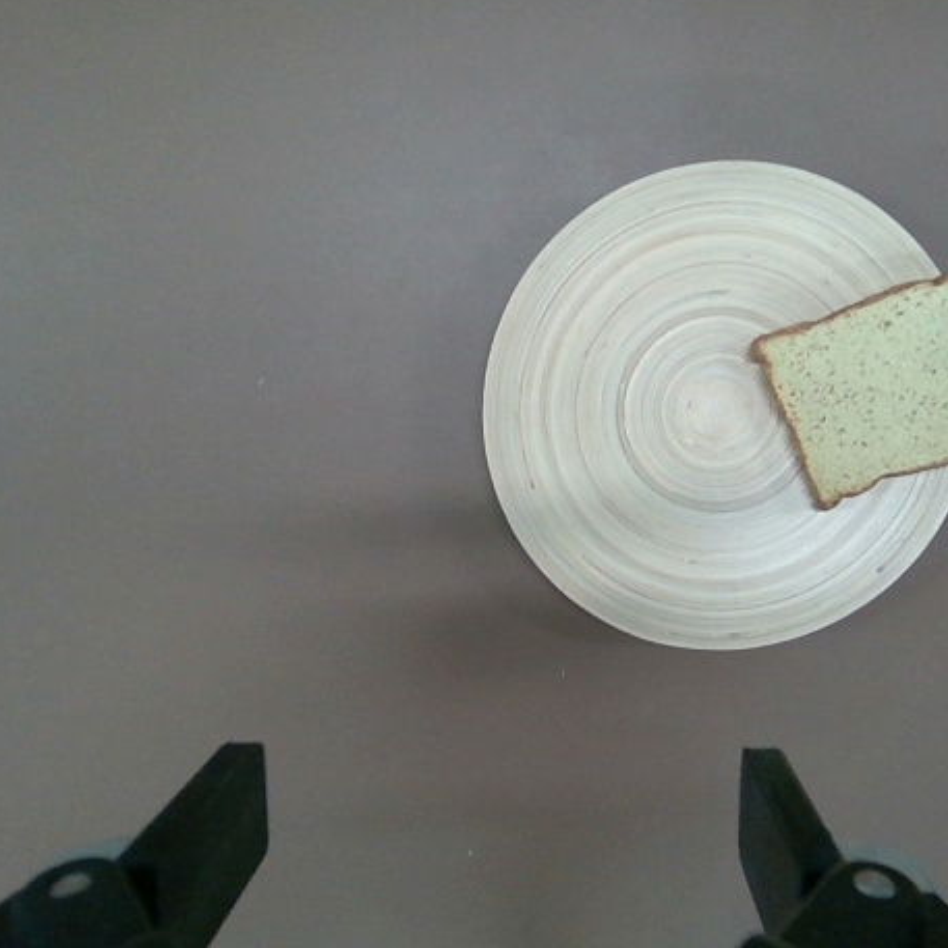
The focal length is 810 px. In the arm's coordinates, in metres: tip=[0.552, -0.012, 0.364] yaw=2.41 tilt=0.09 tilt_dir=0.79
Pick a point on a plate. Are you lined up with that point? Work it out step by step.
Plate: pixel (642, 459)
Where the gripper would land: (544, 460)
Error right in the picture ~ 0.062 m
Error up in the picture ~ -0.002 m
Picture right, in the arm's axes = (cos(yaw), sin(yaw)) = (cos(2.41), sin(2.41)) = (-0.744, 0.668)
Picture up, in the arm's axes = (-sin(yaw), cos(yaw)) = (-0.668, -0.744)
Move = error right * picture right + error up * picture up = 0.062 * (-0.744, 0.668) + (-0.002) * (-0.668, -0.744) = (-0.045, 0.043) m
Target = tip + move = (0.552, -0.012) + (-0.045, 0.043) = (0.507, 0.031) m
Length of the move = sqrt((-0.045)**2 + 0.043**2) = 0.062 m
Lined up (within 0.02 m)? 0.062 >= 0.02, so no
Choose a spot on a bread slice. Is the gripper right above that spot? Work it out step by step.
Bread slice: pixel (895, 386)
Where the gripper would land: (544, 460)
Error right in the picture ~ 0.209 m
Error up in the picture ~ 0.045 m
Picture right, in the arm's axes = (cos(yaw), sin(yaw)) = (cos(2.41), sin(2.41)) = (-0.744, 0.668)
Picture up, in the arm's axes = (-sin(yaw), cos(yaw)) = (-0.668, -0.744)
Move = error right * picture right + error up * picture up = 0.209 * (-0.744, 0.668) + 0.045 * (-0.668, -0.744) = (-0.186, 0.106) m
Target = tip + move = (0.552, -0.012) + (-0.186, 0.106) = (0.366, 0.094) m
Length of the move = sqrt((-0.186)**2 + 0.106**2) = 0.214 m
Lined up (within 0.02 m)? 0.214 >= 0.02, so no
